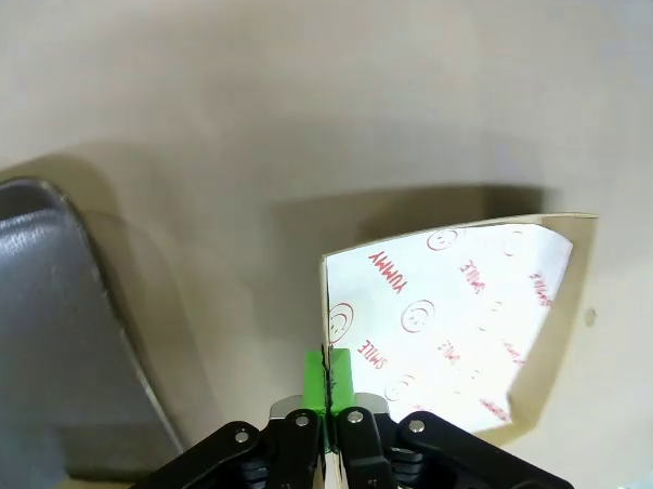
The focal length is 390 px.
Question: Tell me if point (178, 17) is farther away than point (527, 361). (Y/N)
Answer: N

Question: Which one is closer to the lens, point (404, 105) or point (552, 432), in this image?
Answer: point (404, 105)

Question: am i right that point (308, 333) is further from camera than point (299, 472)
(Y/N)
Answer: Y

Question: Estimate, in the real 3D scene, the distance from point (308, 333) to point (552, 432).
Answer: Around 22.2 centimeters, point to point.

